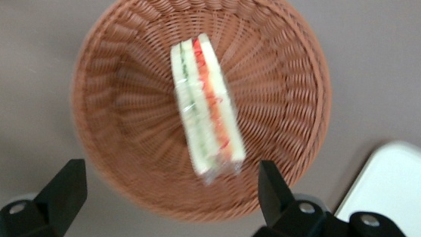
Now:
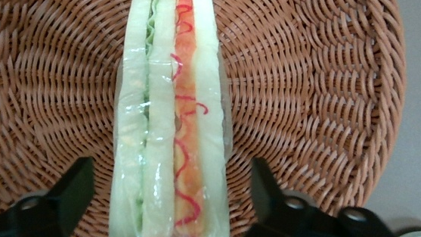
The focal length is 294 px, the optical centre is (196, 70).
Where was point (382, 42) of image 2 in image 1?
[303, 42]
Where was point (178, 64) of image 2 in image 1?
[203, 82]
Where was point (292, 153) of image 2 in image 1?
[284, 115]
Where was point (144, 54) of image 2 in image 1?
[185, 82]
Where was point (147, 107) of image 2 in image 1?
[194, 105]
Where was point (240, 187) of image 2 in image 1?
[259, 144]
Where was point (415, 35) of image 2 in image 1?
[338, 26]
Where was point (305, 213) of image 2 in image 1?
on the gripper
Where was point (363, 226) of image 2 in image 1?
on the gripper
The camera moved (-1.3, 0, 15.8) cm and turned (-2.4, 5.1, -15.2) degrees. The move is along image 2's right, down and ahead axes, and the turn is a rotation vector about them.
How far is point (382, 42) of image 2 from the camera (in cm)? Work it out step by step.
In image 1: (303, 42)
Lens distortion: small
With the camera's turn undone = (303, 42) rotated by (2.4, -5.1, 15.2) degrees = (280, 56)
Parallax in x = 280 - 382 = -102 px
Pixels from centre = 280 - 196 = 84 px
Depth = (focal length · move right - pixels from centre · move ahead) / parallax = (294 · (-1.3) - 84 · 15.8) / (-102) = (-382.2 - 1327.2) / (-102) = -1709.4 / (-102) = 16.8 cm
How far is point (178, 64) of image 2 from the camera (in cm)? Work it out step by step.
In image 1: (203, 82)
Lens distortion: small
With the camera's turn undone = (203, 82) rotated by (2.4, -5.1, 15.2) degrees = (175, 68)
Parallax in y = 68 - 64 = 4 px, too small to triangulate
Estimated depth ≈ 14.3 cm
